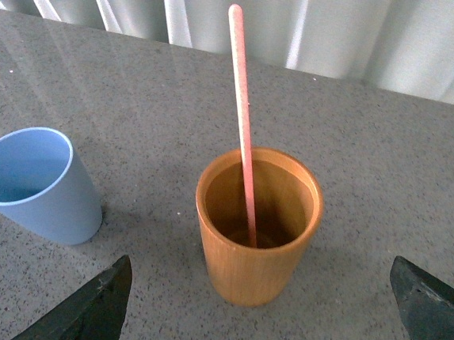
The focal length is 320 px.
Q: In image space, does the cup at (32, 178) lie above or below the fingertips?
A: above
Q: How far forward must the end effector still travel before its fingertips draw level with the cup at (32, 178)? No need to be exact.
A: around 185 millimeters
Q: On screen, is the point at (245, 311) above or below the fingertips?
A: below
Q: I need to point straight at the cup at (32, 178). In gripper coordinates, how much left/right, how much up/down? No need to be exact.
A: left: 193 millimeters, down: 65 millimeters
